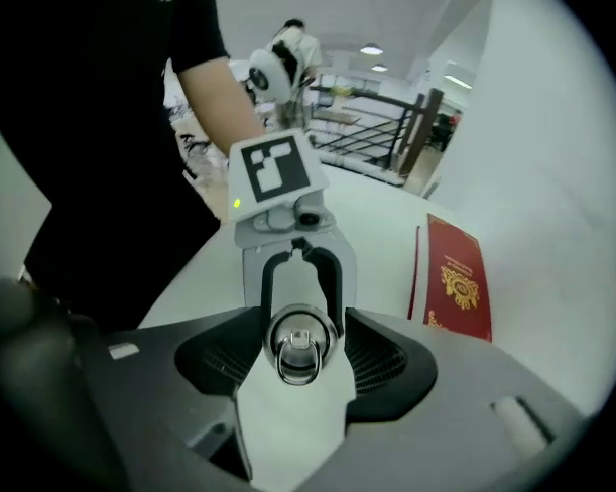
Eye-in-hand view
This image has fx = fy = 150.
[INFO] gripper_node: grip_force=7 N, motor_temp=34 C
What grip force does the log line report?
7 N
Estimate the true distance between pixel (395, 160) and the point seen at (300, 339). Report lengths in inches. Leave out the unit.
116.0
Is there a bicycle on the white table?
No, there is no bicycle on the white table.
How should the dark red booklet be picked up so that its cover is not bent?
Grip it gently by the edges.
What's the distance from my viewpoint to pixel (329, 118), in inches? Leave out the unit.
59.0
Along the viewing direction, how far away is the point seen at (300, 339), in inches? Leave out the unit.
3.6
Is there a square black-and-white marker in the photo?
Yes, there is a square black-and-white marker.
